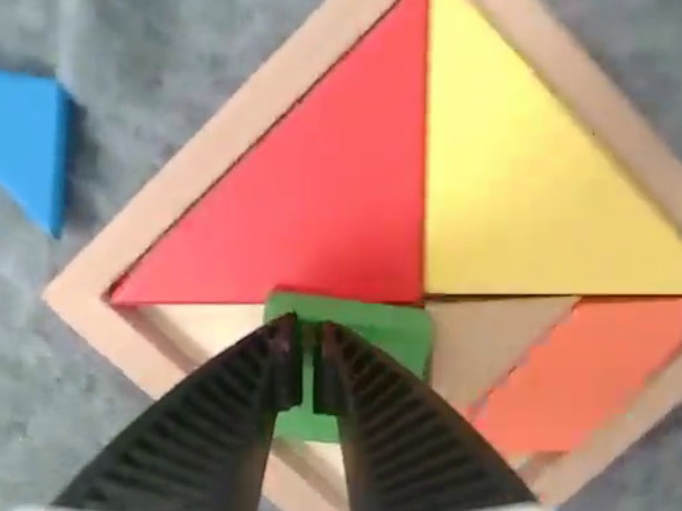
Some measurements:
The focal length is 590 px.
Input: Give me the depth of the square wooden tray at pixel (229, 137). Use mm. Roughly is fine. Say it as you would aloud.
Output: one hundred twenty-four millimetres
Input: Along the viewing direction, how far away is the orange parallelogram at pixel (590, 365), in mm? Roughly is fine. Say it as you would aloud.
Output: one hundred thirty-six millimetres
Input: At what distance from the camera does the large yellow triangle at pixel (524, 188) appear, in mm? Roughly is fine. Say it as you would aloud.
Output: one hundred twenty-five millimetres
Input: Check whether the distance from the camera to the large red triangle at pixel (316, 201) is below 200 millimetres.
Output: yes
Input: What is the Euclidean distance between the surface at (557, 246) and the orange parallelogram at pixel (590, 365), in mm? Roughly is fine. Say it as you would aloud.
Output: thirty millimetres
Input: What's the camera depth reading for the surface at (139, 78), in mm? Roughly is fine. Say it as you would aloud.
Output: one hundred thirty millimetres
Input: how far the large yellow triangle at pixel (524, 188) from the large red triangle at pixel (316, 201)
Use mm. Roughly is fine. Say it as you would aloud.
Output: forty-five millimetres
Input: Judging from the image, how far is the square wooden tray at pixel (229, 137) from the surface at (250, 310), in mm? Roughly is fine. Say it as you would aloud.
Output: forty-one millimetres
